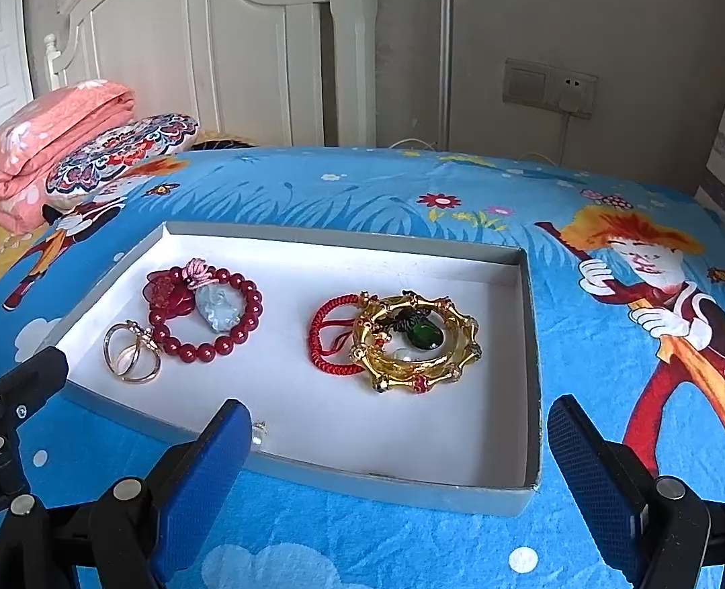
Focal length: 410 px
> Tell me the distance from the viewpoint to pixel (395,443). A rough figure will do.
0.19 meters
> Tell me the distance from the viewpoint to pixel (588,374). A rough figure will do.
0.22 meters
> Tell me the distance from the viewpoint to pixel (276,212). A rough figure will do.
0.39 meters
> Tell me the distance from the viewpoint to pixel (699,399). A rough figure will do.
0.19 meters
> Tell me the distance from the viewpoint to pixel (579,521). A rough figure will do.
0.15 meters
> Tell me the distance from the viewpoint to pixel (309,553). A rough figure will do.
0.15 meters
